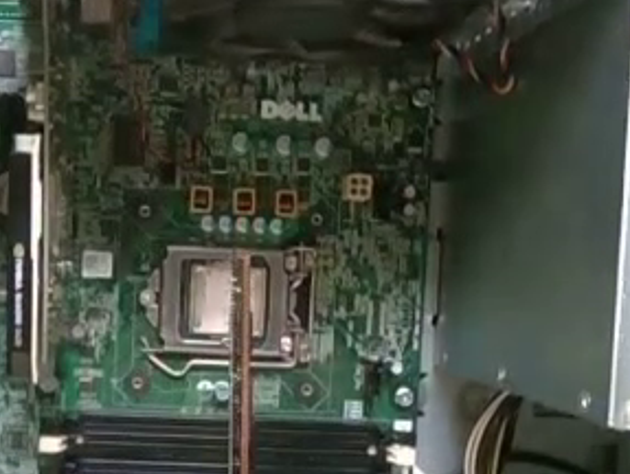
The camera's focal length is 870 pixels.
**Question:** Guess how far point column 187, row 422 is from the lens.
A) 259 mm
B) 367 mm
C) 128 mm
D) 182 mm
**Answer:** B

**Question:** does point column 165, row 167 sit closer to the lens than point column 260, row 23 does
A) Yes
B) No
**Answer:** B

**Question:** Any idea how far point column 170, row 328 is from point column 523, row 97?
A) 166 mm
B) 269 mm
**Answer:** A

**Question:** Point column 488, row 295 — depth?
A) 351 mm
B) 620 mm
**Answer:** A

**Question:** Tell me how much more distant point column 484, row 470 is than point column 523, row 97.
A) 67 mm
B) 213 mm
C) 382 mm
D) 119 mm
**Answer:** A

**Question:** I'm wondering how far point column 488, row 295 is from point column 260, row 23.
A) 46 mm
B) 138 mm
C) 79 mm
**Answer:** B

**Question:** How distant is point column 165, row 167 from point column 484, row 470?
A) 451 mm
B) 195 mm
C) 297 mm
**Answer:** B

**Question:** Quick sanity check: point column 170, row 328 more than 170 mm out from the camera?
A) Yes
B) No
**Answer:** A

